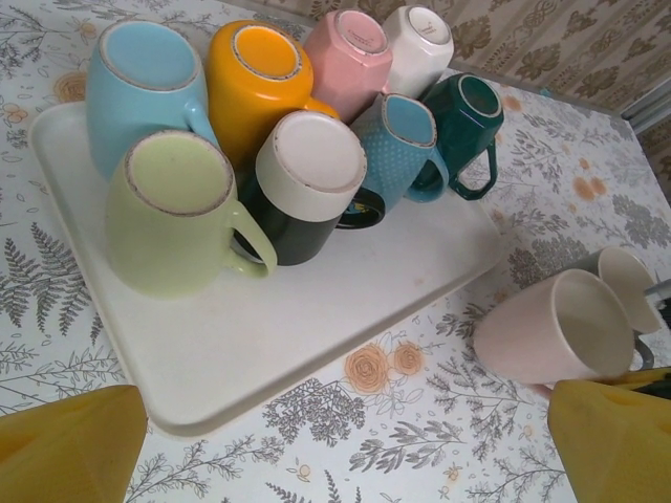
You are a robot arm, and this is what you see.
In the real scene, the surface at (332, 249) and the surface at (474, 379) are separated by 0.178 m, point to point.
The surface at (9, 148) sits 0.293 m from the camera.
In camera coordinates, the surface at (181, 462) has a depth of 0.261 m.
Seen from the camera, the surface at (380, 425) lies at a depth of 0.323 m.
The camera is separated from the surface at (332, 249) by 0.367 m.
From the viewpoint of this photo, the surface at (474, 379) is 0.377 m away.
